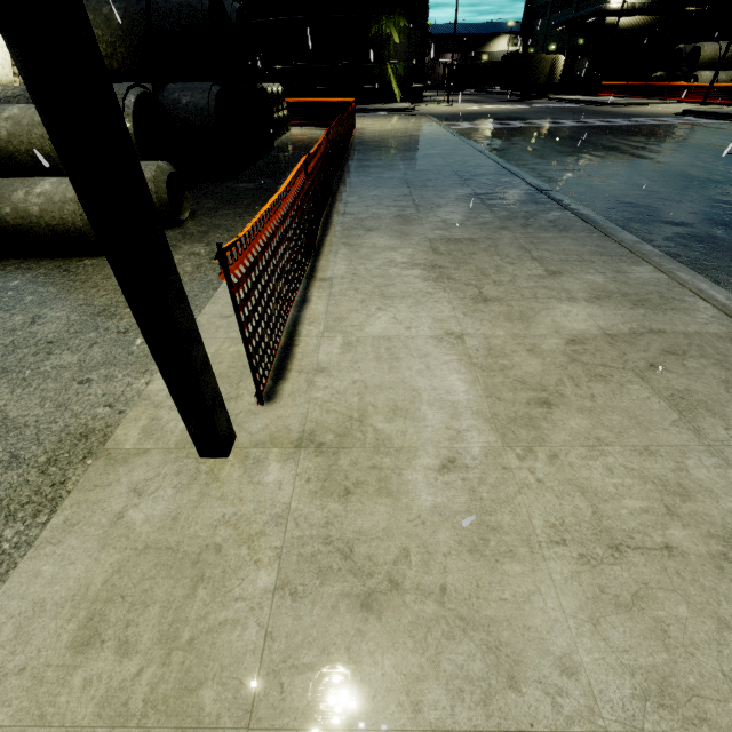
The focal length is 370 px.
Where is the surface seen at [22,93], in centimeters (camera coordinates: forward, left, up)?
(651, 611, 485)

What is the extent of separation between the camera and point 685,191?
801 centimetres

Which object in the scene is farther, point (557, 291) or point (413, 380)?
point (557, 291)

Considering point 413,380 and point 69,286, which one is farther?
point 69,286

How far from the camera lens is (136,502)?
2.00m

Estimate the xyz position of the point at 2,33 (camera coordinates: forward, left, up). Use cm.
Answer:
(104, 104, 95)

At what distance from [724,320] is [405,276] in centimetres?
302

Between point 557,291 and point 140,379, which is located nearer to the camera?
point 140,379

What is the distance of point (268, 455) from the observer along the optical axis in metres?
2.23

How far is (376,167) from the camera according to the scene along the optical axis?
947 cm

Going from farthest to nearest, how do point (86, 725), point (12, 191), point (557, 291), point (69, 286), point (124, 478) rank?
point (12, 191) → point (69, 286) → point (557, 291) → point (124, 478) → point (86, 725)

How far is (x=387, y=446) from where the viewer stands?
2270 millimetres

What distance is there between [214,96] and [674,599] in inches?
434

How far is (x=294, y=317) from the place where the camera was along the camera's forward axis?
354 centimetres

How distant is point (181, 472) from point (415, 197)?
6544 millimetres

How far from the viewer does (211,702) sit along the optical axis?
53.0 inches

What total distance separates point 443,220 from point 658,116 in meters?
26.3

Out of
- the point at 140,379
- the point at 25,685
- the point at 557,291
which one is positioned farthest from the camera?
the point at 557,291

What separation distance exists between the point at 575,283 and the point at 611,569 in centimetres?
318

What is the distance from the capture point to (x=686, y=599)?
1.58 metres

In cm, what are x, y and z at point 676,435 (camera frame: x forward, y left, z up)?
(230, -195, -43)

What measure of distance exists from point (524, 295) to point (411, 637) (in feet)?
10.8

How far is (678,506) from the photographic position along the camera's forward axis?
192 cm
